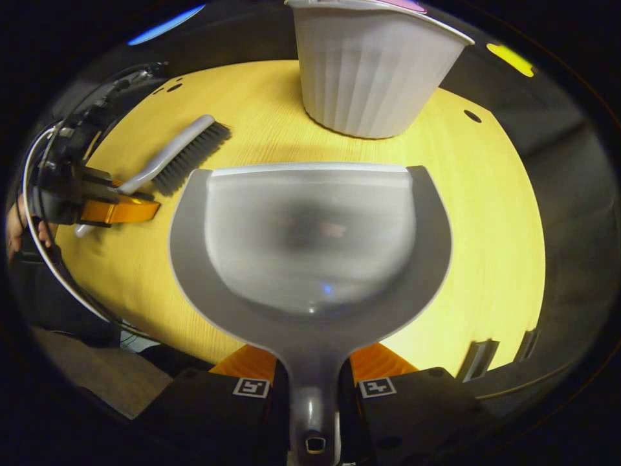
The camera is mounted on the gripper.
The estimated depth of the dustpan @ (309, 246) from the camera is 6 in.
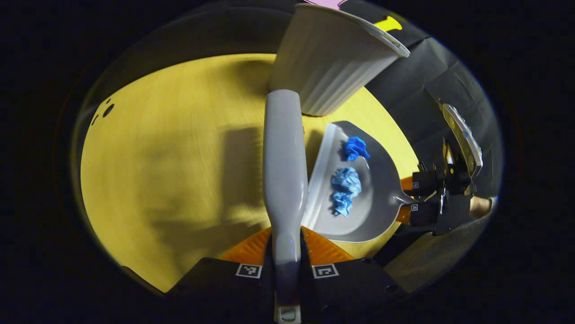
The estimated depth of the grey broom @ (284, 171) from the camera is 4 in.
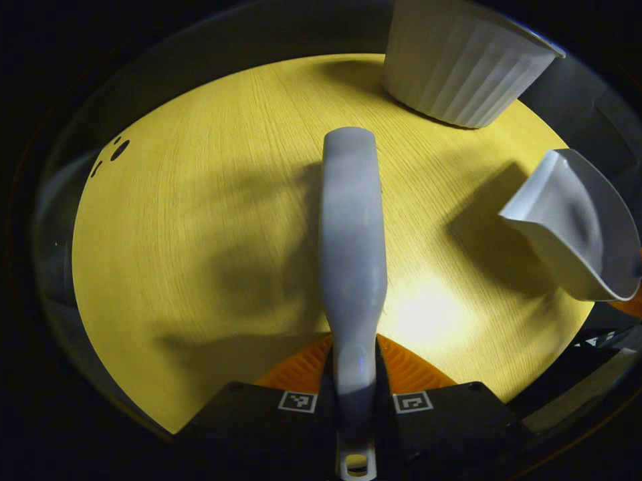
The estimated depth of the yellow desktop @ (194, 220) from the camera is 7 in.
